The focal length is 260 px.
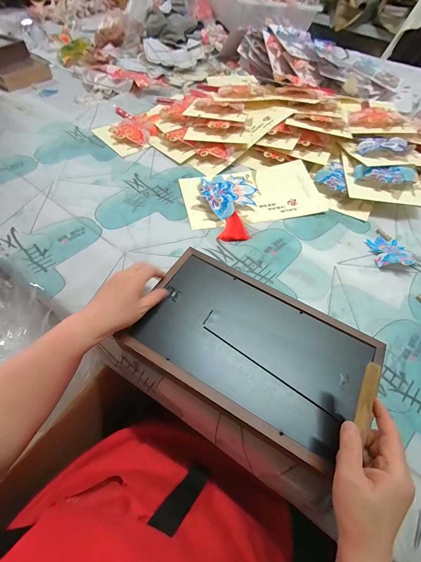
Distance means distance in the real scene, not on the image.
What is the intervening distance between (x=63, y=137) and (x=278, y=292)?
73.0 cm

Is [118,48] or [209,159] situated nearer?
[209,159]

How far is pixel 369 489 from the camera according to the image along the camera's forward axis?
23.8 centimetres

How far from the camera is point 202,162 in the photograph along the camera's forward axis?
690mm

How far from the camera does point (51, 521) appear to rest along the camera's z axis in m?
0.220

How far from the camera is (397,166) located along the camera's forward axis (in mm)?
631

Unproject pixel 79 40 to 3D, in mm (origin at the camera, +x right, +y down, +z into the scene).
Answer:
(-522, -961, 1037)

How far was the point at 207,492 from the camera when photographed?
397 mm

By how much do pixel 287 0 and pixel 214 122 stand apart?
115.4 cm

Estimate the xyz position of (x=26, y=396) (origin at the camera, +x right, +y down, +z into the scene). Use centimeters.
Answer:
(-20.4, 12.7, 28.7)

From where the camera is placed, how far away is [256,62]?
976 mm

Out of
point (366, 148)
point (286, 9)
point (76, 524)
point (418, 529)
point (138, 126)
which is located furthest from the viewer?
point (286, 9)

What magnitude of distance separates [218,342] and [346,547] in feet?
0.775

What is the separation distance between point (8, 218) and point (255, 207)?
53.1cm

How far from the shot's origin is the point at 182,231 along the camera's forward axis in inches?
21.56

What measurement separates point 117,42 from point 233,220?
3.630 ft

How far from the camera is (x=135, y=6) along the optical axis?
112.4 centimetres

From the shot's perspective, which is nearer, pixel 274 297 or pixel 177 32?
pixel 274 297

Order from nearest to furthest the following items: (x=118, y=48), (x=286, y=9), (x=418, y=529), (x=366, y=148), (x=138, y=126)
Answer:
(x=418, y=529) → (x=366, y=148) → (x=138, y=126) → (x=118, y=48) → (x=286, y=9)

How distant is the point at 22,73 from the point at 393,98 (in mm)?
1378

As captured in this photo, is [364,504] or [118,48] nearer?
[364,504]

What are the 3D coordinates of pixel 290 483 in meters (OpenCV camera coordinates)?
(0.104, 0.265, 0.340)

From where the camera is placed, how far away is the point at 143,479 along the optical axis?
363mm
